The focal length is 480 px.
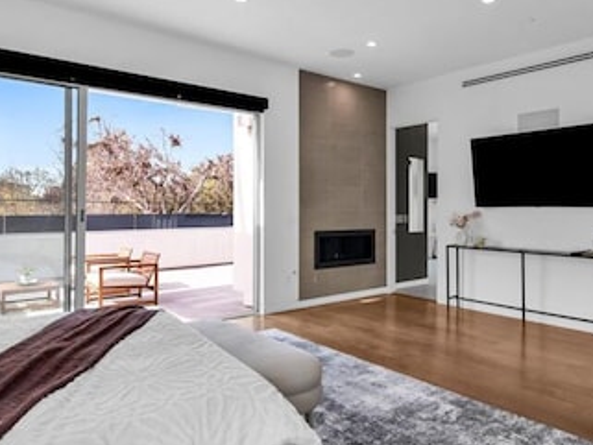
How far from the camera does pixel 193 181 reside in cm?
1077

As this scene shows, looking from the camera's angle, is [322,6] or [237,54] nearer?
[322,6]

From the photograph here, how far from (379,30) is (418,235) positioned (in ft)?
12.7

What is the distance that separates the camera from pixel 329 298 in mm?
6136

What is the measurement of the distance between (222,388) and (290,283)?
4.13 m

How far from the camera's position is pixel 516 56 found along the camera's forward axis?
4991 millimetres

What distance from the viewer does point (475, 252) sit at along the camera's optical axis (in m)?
5.57

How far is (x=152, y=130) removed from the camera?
379 inches

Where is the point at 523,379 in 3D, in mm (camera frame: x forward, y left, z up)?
(3324, -1633, -1114)

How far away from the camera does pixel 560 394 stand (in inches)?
120

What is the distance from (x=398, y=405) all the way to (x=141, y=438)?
1.93m

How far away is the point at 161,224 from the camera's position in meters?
10.00

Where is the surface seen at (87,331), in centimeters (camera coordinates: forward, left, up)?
(235, 95, -50)

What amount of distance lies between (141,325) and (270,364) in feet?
2.30

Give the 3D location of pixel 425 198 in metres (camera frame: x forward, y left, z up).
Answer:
(7.47, -2.10, 0.39)

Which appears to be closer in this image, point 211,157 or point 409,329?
point 409,329

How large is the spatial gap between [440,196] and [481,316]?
61.4 inches

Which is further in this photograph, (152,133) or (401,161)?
(152,133)

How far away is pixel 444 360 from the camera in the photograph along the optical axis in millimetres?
3768

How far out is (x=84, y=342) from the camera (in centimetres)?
218

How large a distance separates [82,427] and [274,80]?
4.69 meters

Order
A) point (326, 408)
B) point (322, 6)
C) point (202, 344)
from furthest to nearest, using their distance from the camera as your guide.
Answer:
point (322, 6) → point (326, 408) → point (202, 344)

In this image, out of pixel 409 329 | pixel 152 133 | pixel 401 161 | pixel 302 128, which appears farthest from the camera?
pixel 152 133
